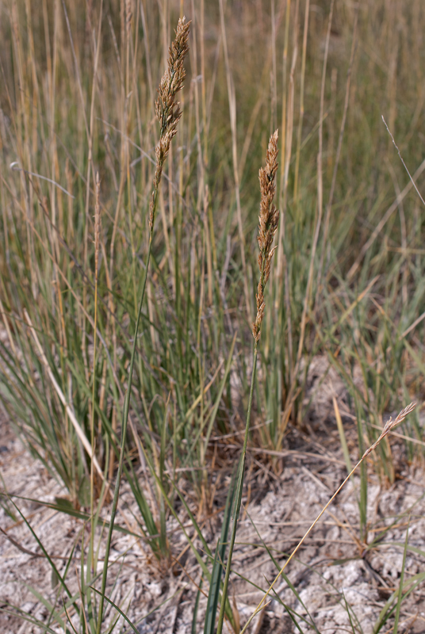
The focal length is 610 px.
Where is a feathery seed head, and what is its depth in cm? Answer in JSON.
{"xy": [170, 105], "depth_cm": 35.0}
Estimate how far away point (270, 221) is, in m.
0.346
